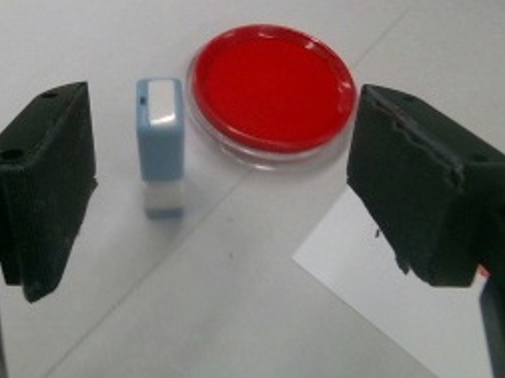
> Quick check: width of the small blue stamp at (159,145)?
1) 3.3 cm
2) 1.5 cm
2)
